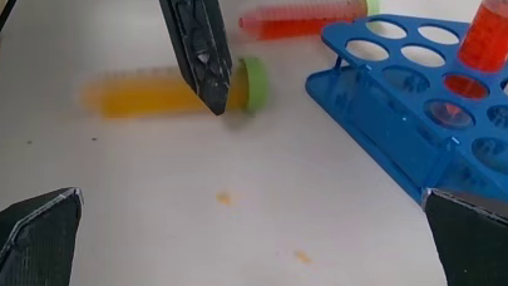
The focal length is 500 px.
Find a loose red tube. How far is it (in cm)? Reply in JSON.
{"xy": [302, 14], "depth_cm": 37.1}
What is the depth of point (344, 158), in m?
0.295
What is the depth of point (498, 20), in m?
0.277
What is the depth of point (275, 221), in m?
0.256
